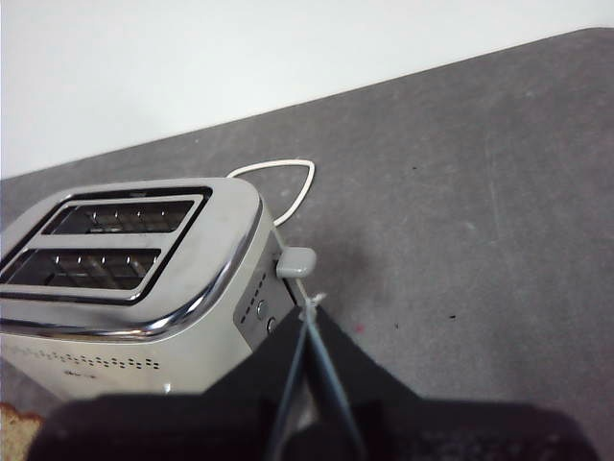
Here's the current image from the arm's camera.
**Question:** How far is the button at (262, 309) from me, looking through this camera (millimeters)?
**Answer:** In camera coordinates, the button at (262, 309) has a depth of 313 millimeters.

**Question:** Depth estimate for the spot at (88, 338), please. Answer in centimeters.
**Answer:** From the lens, the spot at (88, 338) is about 27.1 centimeters away.

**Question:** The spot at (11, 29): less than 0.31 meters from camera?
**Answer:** No

